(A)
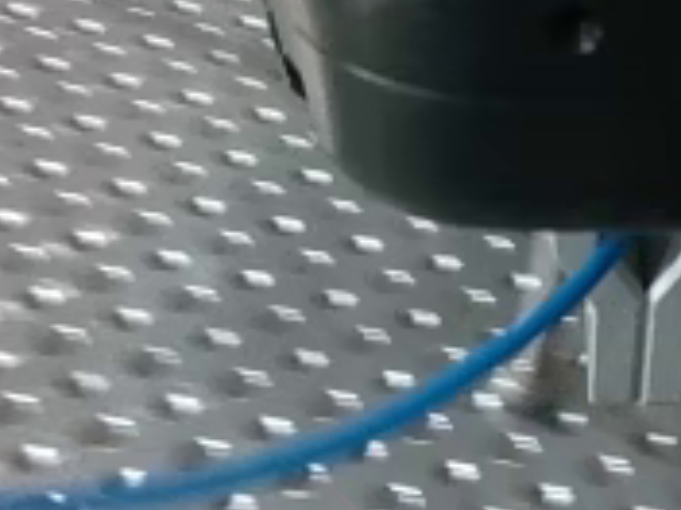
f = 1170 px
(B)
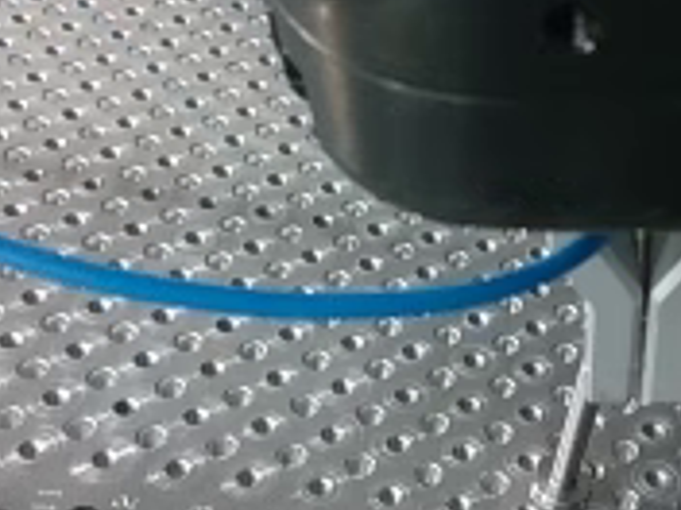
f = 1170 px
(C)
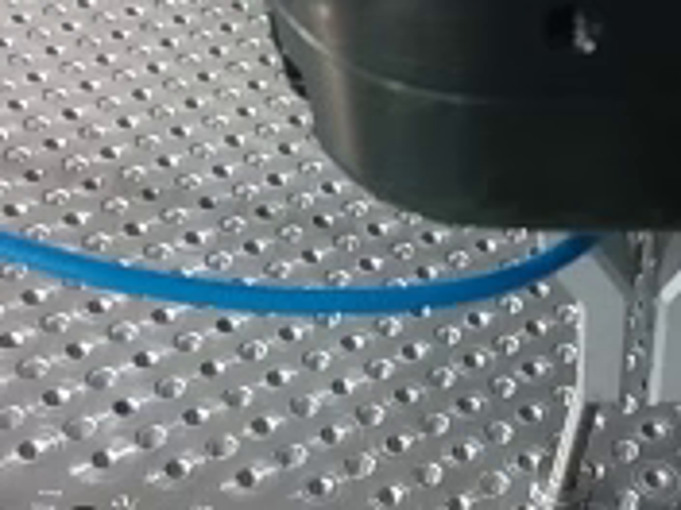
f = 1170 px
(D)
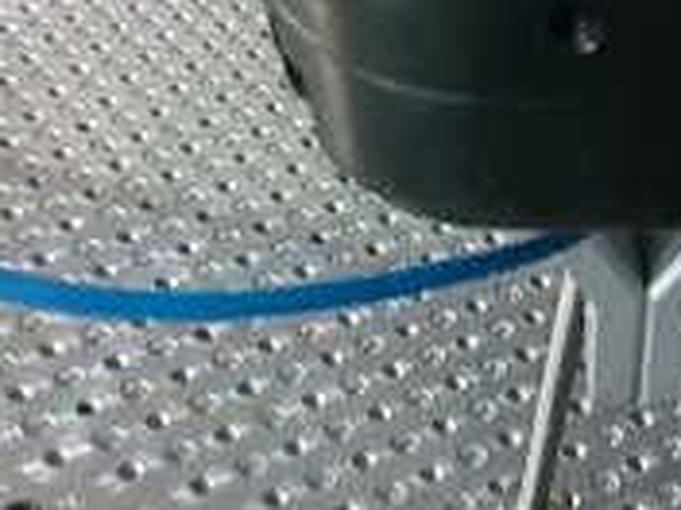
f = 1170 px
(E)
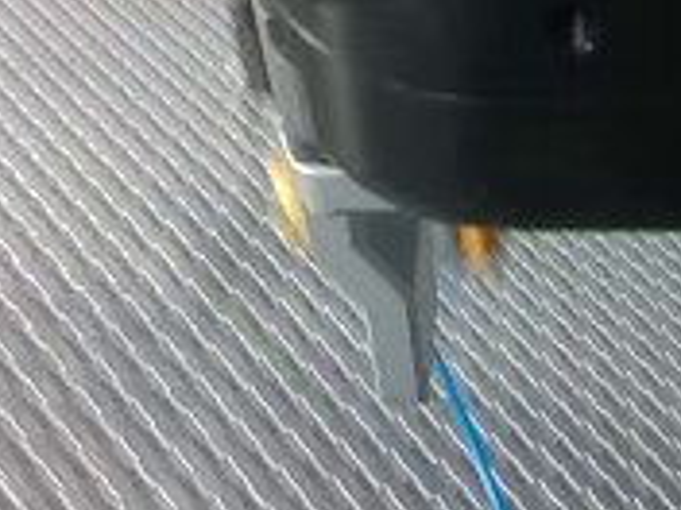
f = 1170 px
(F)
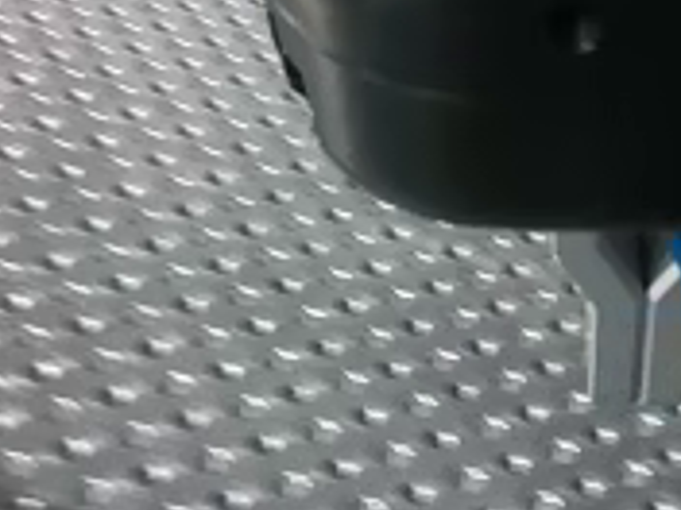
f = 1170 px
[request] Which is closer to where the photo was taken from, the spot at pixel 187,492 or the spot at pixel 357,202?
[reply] The spot at pixel 187,492
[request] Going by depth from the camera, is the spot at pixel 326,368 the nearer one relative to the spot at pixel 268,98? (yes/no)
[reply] Yes
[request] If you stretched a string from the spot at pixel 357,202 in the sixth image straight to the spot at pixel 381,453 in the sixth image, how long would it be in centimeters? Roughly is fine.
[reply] 11 centimeters
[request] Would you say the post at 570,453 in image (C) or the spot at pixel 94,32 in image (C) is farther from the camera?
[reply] The spot at pixel 94,32 in image (C)
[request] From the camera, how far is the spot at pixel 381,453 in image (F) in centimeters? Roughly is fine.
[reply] 31 centimeters
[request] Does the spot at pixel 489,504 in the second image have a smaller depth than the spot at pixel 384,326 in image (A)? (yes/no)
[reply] No
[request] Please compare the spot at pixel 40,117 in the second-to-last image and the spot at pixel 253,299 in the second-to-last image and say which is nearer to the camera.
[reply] The spot at pixel 253,299 in the second-to-last image
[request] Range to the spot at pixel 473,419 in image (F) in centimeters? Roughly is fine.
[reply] 32 centimeters
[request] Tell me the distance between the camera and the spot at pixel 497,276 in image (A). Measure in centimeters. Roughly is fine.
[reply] 28 centimeters
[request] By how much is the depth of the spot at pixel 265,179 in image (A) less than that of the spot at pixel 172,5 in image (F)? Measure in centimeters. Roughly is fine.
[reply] 18 centimeters
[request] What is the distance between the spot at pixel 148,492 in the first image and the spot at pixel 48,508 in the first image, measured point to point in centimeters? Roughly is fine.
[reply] 2 centimeters
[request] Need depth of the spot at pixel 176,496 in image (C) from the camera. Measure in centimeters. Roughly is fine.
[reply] 34 centimeters
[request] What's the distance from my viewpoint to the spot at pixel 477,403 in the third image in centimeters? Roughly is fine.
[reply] 37 centimeters
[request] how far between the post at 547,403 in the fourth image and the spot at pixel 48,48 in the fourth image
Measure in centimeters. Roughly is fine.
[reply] 31 centimeters
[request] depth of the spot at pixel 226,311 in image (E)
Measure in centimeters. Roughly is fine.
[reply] 54 centimeters
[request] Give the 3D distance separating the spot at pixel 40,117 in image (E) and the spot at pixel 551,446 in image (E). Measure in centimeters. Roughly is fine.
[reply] 33 centimeters
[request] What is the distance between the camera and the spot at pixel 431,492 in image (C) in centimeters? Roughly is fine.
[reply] 34 centimeters
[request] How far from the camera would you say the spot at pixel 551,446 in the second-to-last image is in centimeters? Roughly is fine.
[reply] 49 centimeters
